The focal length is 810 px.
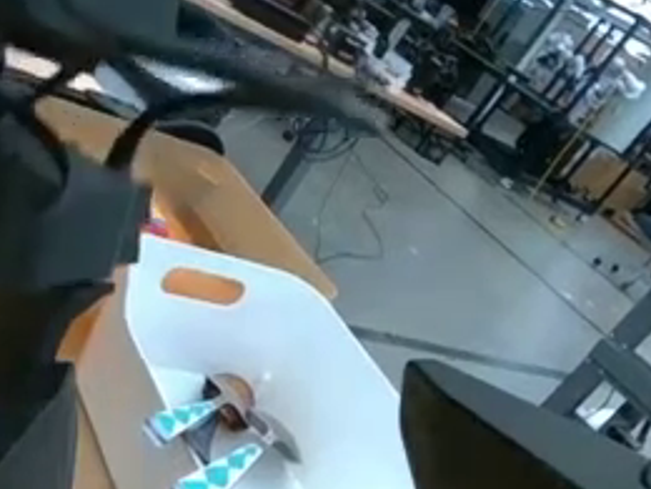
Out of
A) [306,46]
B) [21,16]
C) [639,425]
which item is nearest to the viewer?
[21,16]

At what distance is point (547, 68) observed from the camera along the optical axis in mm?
5603

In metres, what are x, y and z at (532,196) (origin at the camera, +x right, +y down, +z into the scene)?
(1.312, -0.312, 5.717)

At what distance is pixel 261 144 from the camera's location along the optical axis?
12.707 ft

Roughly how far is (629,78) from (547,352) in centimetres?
235.0

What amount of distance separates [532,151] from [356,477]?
5466 millimetres

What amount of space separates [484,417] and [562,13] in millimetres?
5794

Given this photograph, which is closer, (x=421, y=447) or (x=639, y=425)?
(x=421, y=447)

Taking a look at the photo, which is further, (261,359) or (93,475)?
(261,359)

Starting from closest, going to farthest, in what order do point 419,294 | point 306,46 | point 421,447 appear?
point 421,447 < point 306,46 < point 419,294

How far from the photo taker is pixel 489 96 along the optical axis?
221.13 inches

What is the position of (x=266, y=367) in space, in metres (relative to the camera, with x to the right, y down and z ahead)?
(-0.037, 0.073, 0.487)

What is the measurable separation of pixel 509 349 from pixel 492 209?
1910 millimetres

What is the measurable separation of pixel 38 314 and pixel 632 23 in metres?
5.747

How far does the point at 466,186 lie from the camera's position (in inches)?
221.72

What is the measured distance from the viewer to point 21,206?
224 millimetres

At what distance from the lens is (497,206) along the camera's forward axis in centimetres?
561.9

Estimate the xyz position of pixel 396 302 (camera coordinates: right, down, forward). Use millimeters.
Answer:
(272, 238, 3467)

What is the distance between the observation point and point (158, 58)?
0.205m

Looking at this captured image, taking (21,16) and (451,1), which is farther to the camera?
(451,1)

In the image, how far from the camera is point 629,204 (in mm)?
5721

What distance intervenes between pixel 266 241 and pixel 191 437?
10.81 inches

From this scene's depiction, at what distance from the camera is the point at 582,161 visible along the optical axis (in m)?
5.683
